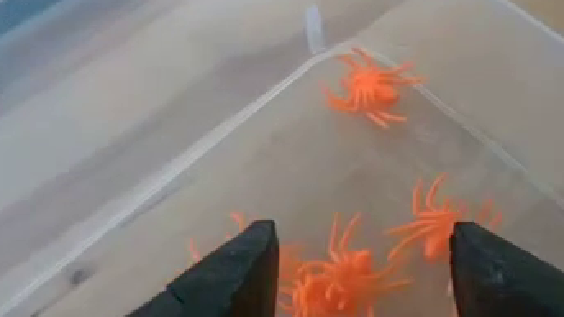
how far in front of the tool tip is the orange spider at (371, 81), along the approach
0.092 metres
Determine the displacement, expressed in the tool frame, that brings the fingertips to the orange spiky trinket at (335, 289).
left 0.006 metres, down 0.035 metres, forward 0.038 metres
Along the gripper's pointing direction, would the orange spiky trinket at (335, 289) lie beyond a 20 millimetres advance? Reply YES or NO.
YES
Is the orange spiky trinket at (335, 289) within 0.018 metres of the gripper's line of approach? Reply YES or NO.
NO
